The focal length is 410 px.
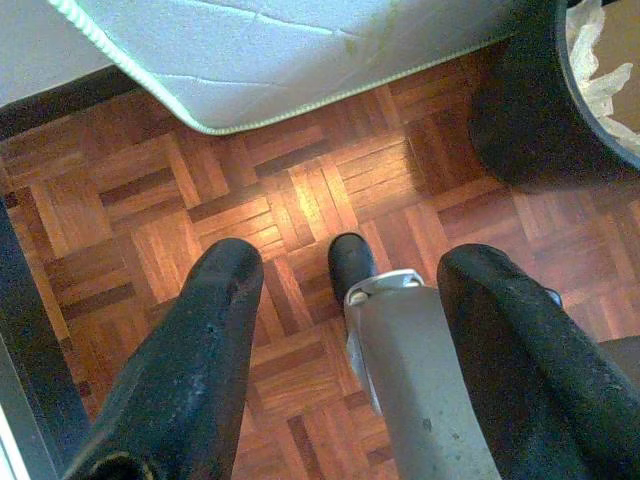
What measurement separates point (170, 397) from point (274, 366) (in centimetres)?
62.2

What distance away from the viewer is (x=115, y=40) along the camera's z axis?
0.291 m

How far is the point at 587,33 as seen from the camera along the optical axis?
47.1 centimetres

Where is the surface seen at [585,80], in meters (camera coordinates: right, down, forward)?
(0.312, -0.189, 0.480)

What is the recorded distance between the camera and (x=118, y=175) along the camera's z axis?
2.119 ft

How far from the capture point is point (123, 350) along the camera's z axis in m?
0.646

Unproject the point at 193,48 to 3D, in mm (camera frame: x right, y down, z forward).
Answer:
(-106, -159, 338)

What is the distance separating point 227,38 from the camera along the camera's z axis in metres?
0.342

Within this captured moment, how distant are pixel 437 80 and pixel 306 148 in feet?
0.763

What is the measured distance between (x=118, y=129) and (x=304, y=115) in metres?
0.294

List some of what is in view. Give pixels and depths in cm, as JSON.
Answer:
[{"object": "reddish parquet floor", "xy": [301, 200], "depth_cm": 64.8}]

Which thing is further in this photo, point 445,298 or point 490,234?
point 490,234

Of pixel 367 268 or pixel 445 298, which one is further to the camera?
pixel 367 268

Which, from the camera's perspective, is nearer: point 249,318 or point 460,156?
point 249,318

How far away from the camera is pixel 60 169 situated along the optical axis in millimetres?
646

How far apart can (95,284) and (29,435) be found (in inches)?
8.68

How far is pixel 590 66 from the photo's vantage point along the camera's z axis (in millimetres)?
478

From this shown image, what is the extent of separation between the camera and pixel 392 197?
65.0 cm
